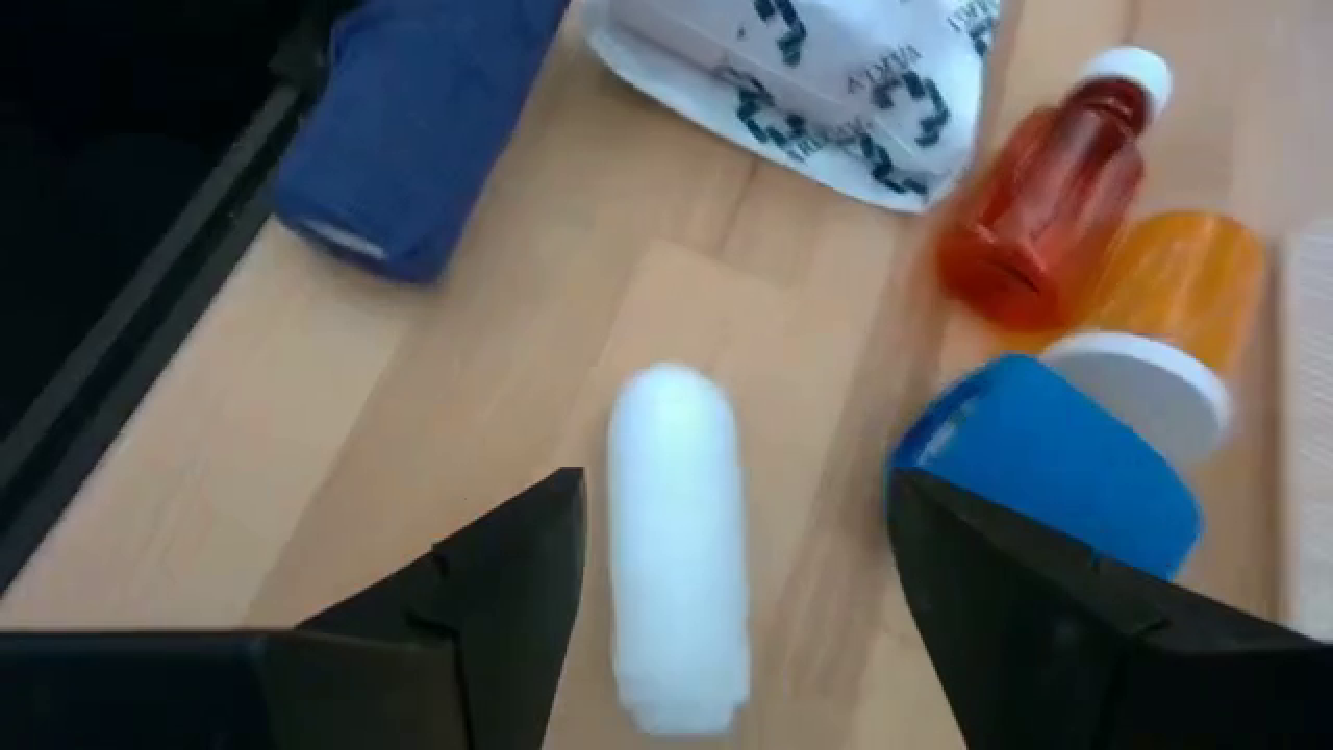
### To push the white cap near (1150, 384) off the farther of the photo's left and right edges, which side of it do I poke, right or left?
Right.

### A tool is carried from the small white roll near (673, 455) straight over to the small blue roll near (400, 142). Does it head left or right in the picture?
Left.

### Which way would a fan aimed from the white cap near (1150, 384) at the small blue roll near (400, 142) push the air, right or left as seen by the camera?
Left.

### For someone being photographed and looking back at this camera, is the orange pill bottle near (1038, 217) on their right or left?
Left.

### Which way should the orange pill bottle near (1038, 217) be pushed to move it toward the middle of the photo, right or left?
Left.

